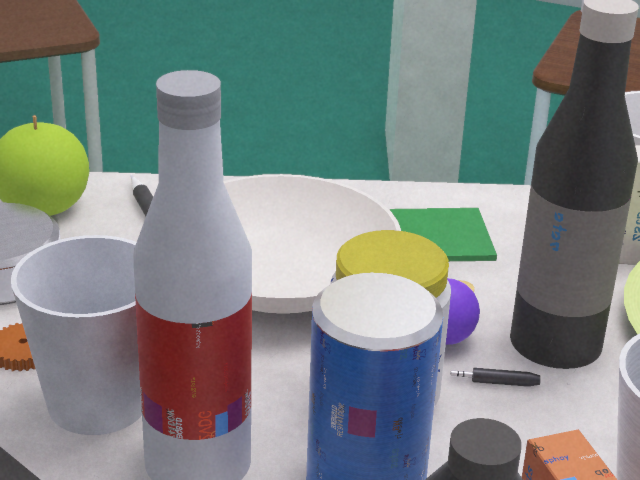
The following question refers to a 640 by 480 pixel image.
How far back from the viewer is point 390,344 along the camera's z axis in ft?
1.934

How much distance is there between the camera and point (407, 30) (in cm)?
267.7

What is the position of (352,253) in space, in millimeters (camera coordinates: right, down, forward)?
(19, 8, 698)

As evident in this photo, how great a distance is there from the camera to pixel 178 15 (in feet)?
12.532

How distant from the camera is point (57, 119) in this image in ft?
9.596

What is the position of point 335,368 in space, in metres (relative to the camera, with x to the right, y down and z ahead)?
(0.008, 0.063, 0.603)

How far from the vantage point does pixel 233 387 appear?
0.639 m

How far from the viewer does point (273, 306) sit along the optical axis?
0.776m

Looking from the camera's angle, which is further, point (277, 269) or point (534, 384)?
point (277, 269)

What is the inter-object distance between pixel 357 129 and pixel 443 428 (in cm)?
248.3

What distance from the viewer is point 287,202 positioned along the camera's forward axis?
2.953 feet

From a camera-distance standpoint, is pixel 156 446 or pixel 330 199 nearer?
pixel 156 446

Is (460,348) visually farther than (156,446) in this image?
Yes

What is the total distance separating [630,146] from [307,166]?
2.292m

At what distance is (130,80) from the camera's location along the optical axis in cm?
338.9

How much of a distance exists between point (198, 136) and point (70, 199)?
1.145 ft

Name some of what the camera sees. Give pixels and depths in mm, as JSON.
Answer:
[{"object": "bottle", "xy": [579, 200], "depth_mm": 713}, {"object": "tile", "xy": [450, 231], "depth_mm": 907}]

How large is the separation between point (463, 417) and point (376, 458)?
122mm
